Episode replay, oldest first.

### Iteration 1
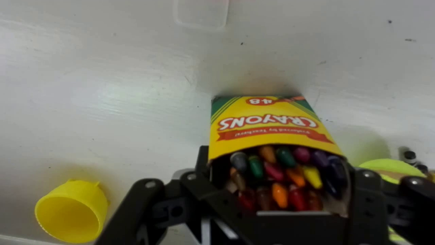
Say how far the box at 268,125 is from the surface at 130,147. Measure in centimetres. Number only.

14.0

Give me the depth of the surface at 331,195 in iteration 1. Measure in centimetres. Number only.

13.2


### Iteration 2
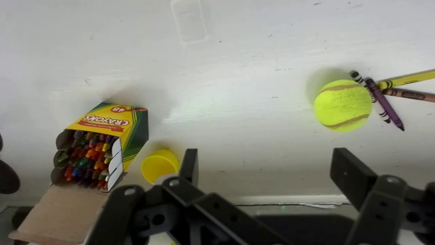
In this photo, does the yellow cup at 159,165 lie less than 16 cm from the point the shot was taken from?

no

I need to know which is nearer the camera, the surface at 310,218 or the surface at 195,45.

surface at 310,218

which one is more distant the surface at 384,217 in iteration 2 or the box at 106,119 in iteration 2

box at 106,119 in iteration 2

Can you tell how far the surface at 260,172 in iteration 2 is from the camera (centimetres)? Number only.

40.9

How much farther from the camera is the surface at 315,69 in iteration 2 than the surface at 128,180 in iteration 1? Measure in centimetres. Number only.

7.0

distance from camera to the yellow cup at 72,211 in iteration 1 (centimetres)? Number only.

23.0

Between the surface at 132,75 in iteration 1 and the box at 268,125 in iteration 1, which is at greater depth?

surface at 132,75 in iteration 1

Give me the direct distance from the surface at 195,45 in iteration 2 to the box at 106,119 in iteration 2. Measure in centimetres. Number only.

15.1

